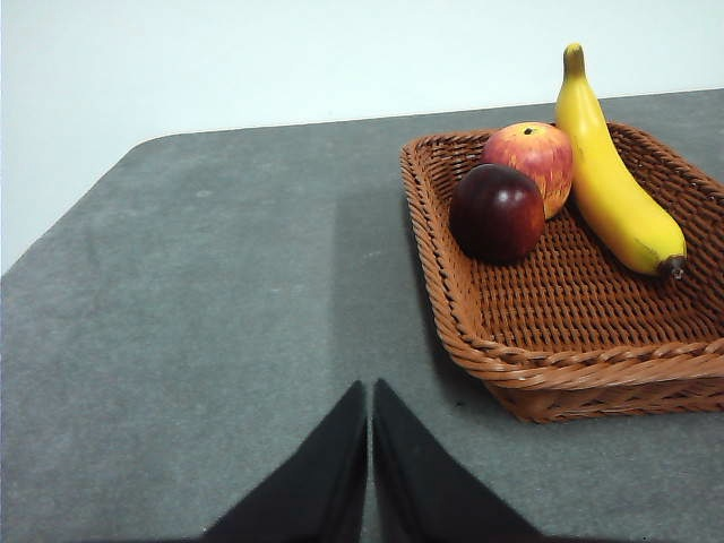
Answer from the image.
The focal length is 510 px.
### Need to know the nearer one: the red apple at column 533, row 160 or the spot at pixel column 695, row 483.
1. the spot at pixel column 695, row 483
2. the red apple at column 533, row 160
1.

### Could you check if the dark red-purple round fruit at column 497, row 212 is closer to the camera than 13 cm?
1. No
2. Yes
1.

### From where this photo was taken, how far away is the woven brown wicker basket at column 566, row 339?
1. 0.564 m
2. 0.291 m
2.

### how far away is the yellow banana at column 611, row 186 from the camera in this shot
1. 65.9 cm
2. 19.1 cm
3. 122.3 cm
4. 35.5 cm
4.

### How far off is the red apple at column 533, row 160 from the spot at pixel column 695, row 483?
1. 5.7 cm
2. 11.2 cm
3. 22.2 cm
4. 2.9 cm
3.

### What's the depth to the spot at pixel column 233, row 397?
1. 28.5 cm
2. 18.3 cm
1.

